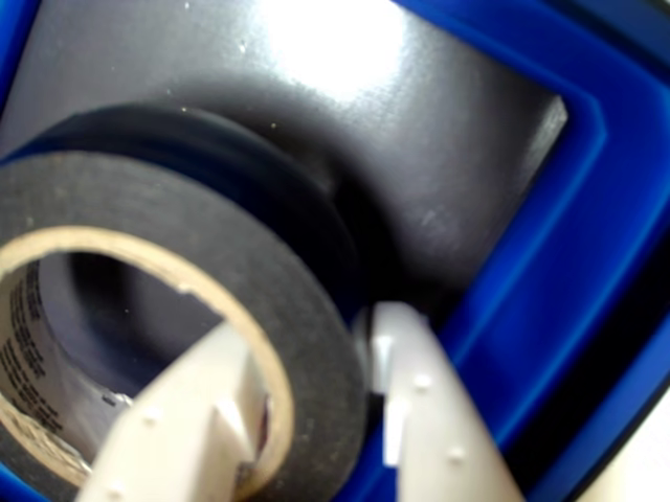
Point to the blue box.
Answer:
[586, 261]

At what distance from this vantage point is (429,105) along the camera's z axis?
0.11 m

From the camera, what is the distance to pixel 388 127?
4.48 inches

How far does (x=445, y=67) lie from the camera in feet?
0.35

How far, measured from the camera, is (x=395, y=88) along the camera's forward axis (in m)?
0.11

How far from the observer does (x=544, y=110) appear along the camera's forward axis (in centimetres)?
10.9

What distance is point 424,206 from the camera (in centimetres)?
12.0

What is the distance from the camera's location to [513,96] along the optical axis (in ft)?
0.35

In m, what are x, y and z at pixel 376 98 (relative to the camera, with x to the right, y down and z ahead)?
(0.021, -0.066, 0.112)

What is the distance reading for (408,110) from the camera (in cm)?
11.2
